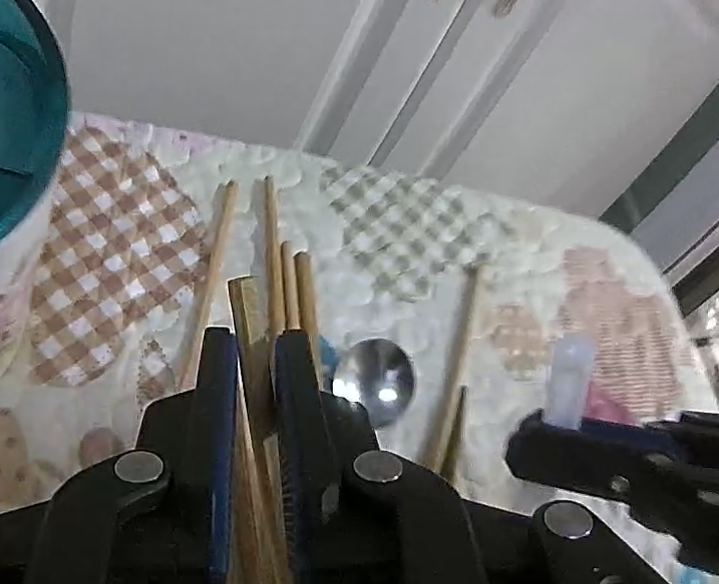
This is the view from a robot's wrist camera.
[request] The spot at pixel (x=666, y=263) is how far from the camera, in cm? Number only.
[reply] 87.7
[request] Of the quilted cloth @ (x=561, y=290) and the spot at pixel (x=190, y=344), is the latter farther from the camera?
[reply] No.
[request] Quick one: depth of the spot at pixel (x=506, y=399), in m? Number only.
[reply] 0.323
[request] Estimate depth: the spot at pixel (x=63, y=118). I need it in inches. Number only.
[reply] 6.2
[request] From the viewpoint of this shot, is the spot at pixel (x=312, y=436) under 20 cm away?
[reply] Yes.
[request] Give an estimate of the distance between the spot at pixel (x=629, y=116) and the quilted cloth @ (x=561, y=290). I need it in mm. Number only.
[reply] 467
